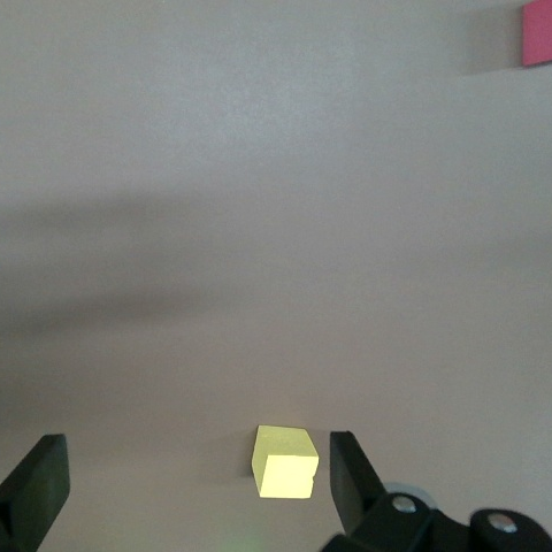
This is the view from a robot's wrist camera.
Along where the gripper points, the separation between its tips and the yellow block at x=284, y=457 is 32.4 cm.
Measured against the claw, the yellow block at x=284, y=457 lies right.
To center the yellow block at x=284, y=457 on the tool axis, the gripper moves 7.7 cm to the right and 18.4 cm down.
